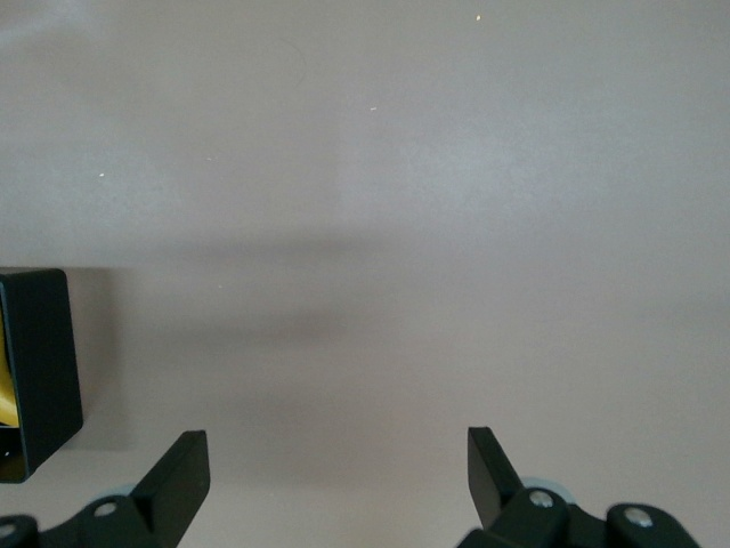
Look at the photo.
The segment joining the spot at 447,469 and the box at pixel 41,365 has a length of 0.511 metres.
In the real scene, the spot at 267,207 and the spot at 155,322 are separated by 0.211 metres, point to point.
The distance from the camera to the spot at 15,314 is 0.481 metres.
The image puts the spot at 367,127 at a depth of 0.503 metres.
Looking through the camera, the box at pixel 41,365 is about 0.518 metres away.
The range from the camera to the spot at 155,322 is 0.563 metres.
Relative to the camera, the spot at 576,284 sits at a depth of 0.514 metres.
